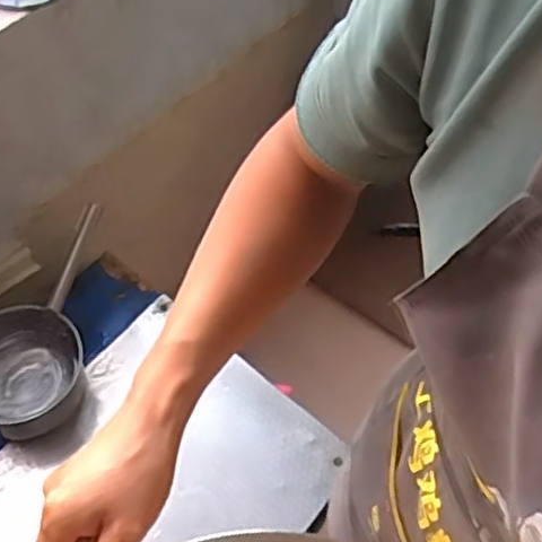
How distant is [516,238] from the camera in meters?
0.280

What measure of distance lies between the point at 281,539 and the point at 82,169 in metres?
0.629

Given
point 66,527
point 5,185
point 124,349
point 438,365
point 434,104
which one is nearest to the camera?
point 434,104

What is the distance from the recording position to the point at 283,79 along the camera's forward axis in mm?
1349

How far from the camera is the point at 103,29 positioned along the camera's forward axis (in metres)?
0.897

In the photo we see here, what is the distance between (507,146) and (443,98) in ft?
0.134

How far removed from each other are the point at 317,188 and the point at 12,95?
497 millimetres

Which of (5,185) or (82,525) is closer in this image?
(82,525)

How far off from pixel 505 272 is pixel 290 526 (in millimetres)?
714

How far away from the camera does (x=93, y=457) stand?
46.5cm

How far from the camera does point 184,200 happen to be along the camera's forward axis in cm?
130.6

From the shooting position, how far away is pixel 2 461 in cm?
94.1

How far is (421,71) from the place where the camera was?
0.313 m

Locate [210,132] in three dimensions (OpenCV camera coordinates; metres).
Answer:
(-0.109, -0.249, 1.265)

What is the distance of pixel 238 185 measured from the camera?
1.660 feet

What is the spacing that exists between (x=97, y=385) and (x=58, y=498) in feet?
1.819

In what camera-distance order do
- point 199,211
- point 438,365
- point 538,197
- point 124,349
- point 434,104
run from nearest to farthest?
point 538,197 → point 434,104 → point 438,365 → point 124,349 → point 199,211

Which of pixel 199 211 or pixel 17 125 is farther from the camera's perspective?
pixel 199 211

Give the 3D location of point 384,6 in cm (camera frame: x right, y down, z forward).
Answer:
(5.0, -11.8, 31.2)

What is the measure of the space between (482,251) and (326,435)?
73.4 cm

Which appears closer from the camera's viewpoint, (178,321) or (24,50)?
(178,321)

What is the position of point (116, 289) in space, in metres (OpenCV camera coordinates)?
(-0.231, 0.027, 1.068)

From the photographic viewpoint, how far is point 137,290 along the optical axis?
1.070 metres
